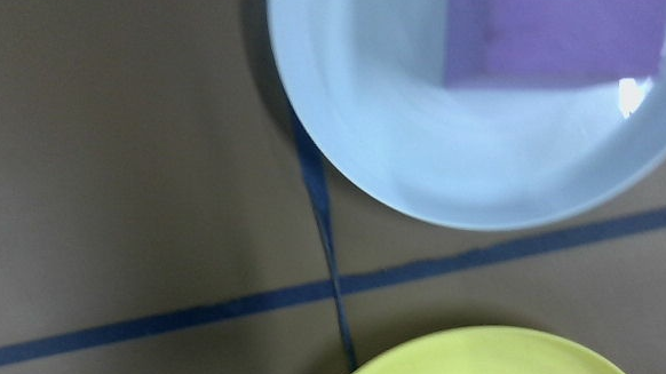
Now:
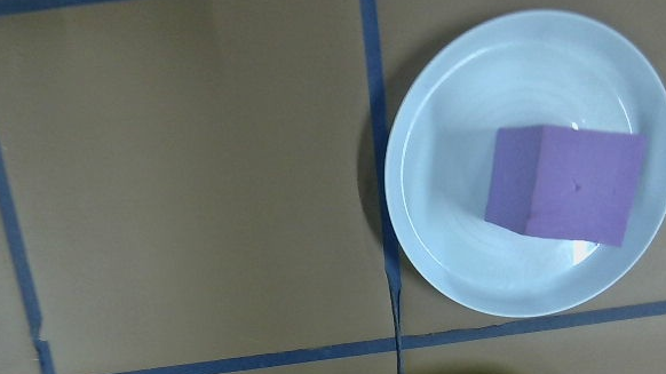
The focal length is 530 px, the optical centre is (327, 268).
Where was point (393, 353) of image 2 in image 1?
[329, 302]
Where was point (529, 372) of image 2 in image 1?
[538, 315]
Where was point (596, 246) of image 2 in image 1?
[627, 109]
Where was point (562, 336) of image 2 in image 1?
[585, 258]
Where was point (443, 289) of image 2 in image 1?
[387, 199]
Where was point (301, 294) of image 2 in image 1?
[185, 227]
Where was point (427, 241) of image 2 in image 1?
[356, 128]
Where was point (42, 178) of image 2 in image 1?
out of view
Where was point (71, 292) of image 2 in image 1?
out of view
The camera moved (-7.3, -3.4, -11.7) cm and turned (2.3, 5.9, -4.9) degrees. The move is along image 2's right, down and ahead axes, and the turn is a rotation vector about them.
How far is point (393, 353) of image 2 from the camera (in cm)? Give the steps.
In image 1: (329, 302)
Lens distortion: small
With the camera's turn undone = (329, 302) rotated by (-2.3, -5.9, 4.9) degrees = (270, 321)
Disparity in x = 270 - 393 = -123 px
Pixels from centre = 270 - 327 = -57 px
Depth = (focal length × move right - pixels from centre × move ahead) / disparity = (530 × (-7.3) - (-57) × (-11.7)) / (-123) = (-3869 - 666.9) / (-123) = -4535.9 / (-123) = 36.9 cm
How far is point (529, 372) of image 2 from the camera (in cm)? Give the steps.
In image 1: (538, 315)
Lens distortion: small
With the camera's turn undone = (538, 315) rotated by (-2.3, -5.9, 4.9) degrees = (473, 350)
Disparity in x = 473 - 529 = -56 px
Pixels from centre = 473 - 327 = 146 px
Depth = (focal length × move right - pixels from centre × move ahead) / disparity = (530 × (-7.3) - 146 × (-11.7)) / (-56) = (-3869 - (-1708.2)) / (-56) = -2160.8 / (-56) = 38.6 cm
